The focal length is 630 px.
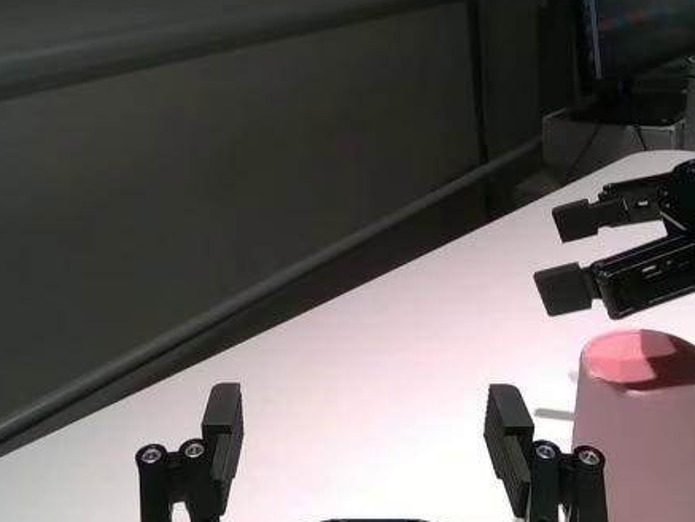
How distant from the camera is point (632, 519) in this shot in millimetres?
274

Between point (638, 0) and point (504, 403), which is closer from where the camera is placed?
point (504, 403)

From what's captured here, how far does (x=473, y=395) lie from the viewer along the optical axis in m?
0.403

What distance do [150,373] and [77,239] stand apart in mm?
228

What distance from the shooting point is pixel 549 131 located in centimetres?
127.9

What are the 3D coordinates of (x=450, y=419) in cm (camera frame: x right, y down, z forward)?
(6.3, 9.6, 38.5)

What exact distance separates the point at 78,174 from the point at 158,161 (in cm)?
12.2

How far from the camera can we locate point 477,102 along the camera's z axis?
1458 millimetres

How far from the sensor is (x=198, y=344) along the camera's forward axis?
98.7 centimetres

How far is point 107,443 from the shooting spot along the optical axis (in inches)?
15.93

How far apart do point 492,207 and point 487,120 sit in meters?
0.221

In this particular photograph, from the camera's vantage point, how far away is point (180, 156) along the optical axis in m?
0.940

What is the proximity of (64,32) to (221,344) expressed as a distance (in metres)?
0.530

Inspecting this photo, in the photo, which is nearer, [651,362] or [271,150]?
[651,362]

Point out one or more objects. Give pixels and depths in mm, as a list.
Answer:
- cup (648, 446): 260 mm

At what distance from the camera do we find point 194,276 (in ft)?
3.306

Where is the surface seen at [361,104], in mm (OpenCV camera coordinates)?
(27, -304, 1197)

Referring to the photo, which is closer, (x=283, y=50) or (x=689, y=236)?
(x=689, y=236)
